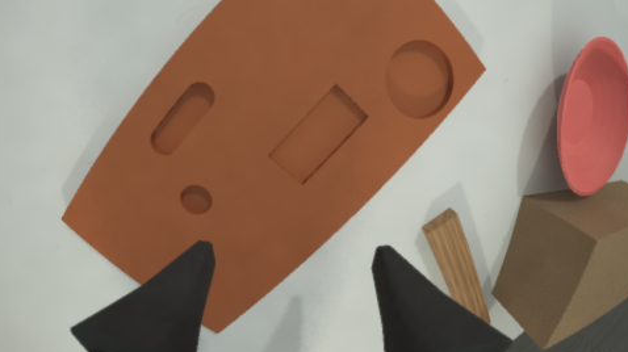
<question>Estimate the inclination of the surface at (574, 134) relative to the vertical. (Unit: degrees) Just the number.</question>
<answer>89</answer>
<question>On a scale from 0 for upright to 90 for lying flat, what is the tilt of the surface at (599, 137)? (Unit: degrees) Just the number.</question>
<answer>53</answer>
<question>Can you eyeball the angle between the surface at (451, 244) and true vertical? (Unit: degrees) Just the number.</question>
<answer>90</answer>
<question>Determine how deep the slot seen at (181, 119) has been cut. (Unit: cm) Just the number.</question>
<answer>0.6</answer>
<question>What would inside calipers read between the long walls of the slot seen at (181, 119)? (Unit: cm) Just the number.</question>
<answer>1.3</answer>
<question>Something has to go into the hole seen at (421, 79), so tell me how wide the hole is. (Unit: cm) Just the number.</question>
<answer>3.7</answer>
